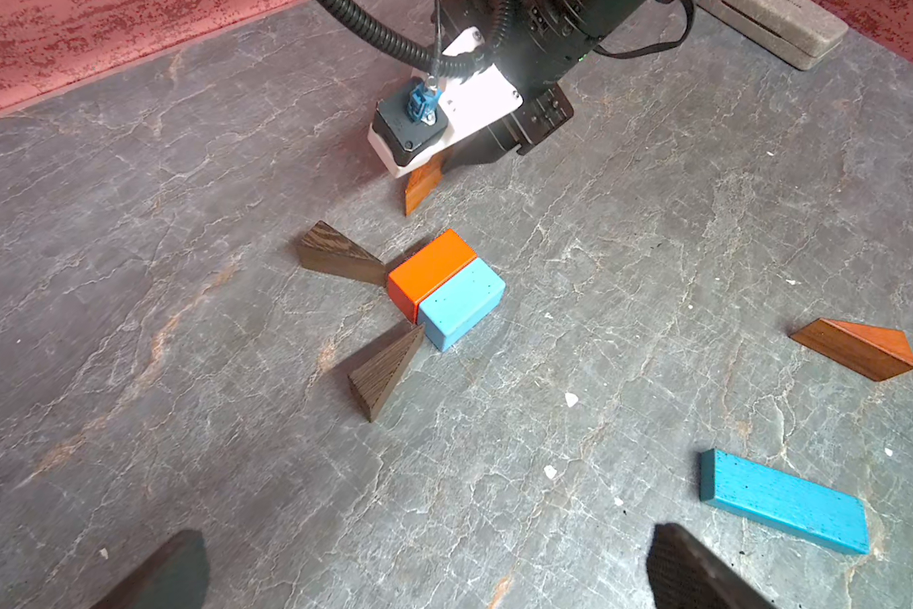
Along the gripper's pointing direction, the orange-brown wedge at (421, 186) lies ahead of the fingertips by 30.1 centimetres.
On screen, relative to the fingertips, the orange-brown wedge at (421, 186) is higher.
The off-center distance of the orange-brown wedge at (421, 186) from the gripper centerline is 0.6 centimetres left.
